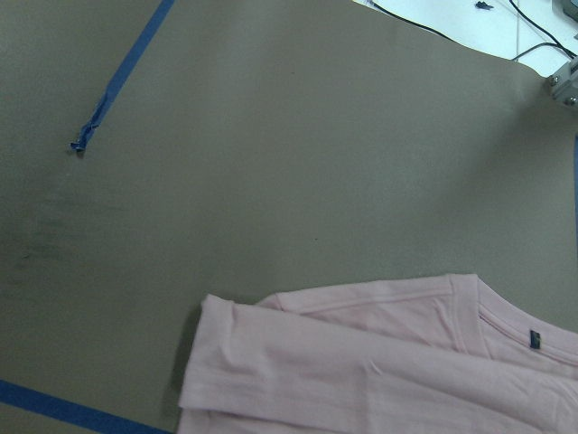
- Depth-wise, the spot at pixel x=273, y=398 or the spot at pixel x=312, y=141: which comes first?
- the spot at pixel x=273, y=398
